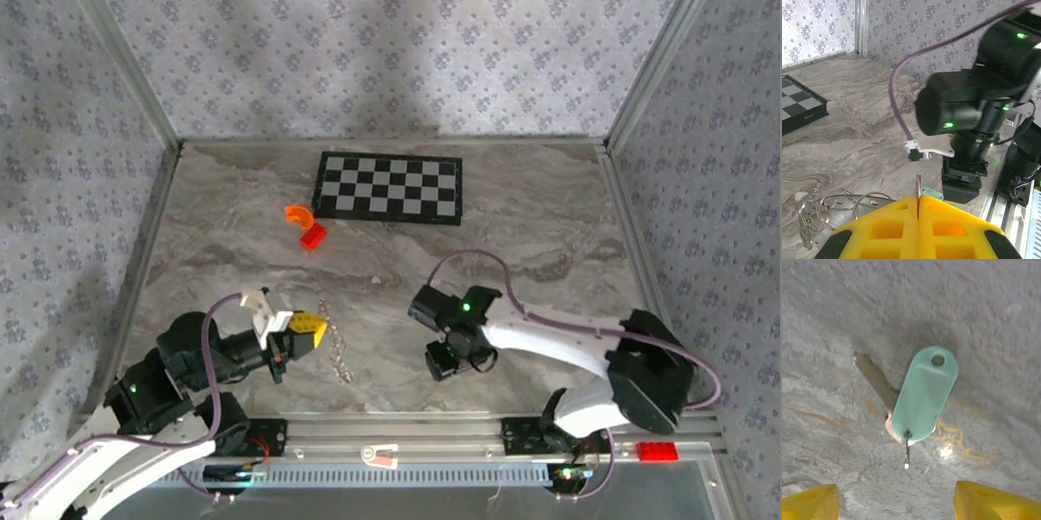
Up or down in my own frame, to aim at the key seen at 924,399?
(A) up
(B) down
(A) up
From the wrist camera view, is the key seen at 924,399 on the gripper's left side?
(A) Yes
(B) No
(B) No
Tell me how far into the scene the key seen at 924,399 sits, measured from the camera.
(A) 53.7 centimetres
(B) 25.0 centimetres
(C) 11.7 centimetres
(C) 11.7 centimetres
